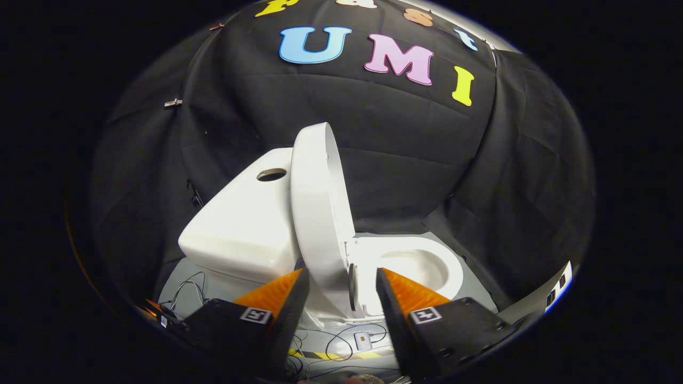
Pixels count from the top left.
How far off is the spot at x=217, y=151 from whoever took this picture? 26.3in
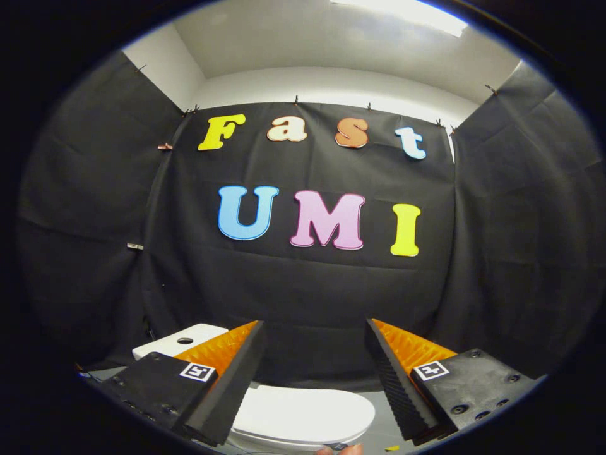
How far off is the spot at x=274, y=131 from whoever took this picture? 45.7in
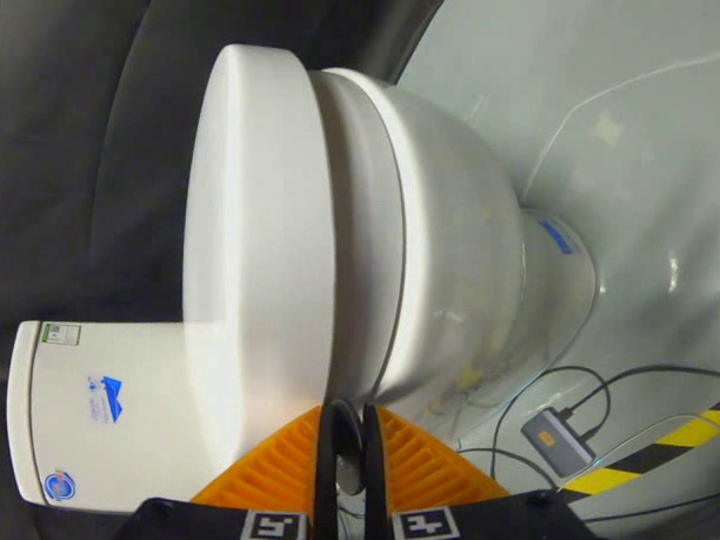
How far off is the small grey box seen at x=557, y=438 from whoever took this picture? 16.0in
